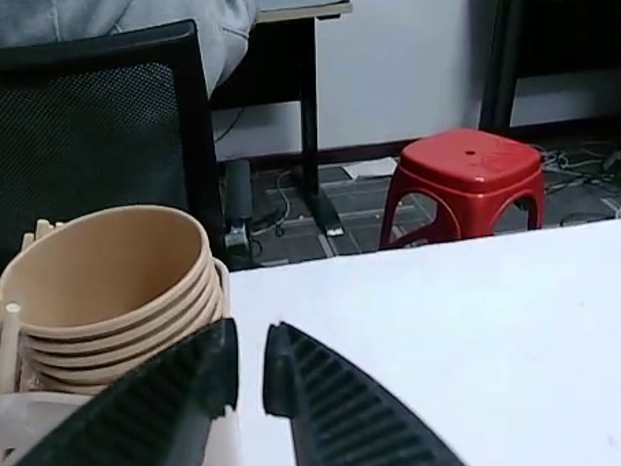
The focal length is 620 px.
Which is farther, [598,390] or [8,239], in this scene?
[8,239]

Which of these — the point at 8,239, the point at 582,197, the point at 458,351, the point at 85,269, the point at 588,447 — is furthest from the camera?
the point at 582,197

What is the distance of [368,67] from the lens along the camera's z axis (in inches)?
83.21

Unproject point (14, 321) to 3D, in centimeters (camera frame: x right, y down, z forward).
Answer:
(-9.0, 2.7, 18.3)

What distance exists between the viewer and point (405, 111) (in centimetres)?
221.7

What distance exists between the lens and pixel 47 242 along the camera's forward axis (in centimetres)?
23.1

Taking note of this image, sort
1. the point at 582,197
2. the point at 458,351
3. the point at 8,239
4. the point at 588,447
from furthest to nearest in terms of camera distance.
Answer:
the point at 582,197 > the point at 8,239 > the point at 458,351 > the point at 588,447

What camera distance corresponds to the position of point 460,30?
2.109 meters

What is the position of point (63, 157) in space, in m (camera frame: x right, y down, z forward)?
(-0.248, -0.076, 0.611)

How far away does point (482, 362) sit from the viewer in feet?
1.392

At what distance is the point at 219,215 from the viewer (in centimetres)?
75.7

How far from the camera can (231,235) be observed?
801mm

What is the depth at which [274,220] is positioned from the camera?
1948 mm

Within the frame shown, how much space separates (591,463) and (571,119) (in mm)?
2186

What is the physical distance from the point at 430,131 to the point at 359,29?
467 mm

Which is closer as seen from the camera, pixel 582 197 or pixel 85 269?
pixel 85 269

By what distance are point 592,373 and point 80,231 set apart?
33.8 centimetres

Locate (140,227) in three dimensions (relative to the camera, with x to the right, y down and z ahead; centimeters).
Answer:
(-6.8, -0.2, 24.3)

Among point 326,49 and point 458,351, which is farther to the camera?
point 326,49

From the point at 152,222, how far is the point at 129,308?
0.044m

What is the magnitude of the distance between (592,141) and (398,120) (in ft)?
2.506

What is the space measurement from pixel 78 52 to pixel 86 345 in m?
0.427

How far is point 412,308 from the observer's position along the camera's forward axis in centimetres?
47.5
